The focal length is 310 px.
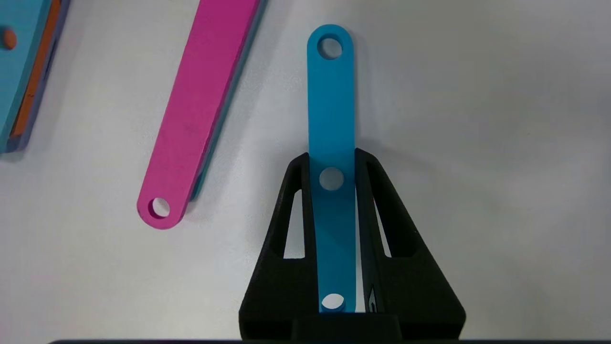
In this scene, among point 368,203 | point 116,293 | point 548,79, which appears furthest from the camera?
point 116,293

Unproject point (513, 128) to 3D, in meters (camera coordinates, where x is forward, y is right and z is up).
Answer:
(0.129, 0.086, 0.020)

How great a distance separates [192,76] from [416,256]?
0.338 ft

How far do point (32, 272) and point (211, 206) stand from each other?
0.319ft

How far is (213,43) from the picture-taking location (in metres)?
0.118

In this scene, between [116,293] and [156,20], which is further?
[116,293]

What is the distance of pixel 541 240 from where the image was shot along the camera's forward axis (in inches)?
5.41

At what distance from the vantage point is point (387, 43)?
0.125 meters

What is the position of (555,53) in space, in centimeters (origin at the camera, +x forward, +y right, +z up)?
(12.3, 9.9, 4.9)

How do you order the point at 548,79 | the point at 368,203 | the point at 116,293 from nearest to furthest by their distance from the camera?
the point at 368,203
the point at 548,79
the point at 116,293

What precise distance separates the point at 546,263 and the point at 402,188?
0.075m

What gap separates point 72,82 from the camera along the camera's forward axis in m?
0.132

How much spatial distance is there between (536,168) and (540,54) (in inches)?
1.83

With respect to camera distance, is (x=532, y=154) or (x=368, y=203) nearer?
(x=368, y=203)

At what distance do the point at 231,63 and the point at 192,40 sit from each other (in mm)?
17

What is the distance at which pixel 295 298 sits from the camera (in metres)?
0.075

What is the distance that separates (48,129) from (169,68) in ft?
0.205

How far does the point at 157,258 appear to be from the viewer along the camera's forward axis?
0.479 ft

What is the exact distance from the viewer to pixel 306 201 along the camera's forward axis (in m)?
0.107

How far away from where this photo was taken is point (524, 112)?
0.128 meters

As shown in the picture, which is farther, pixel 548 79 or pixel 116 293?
pixel 116 293

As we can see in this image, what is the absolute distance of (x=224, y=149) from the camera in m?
0.135

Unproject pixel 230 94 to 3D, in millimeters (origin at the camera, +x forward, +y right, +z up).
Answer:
(131, -33, 34)
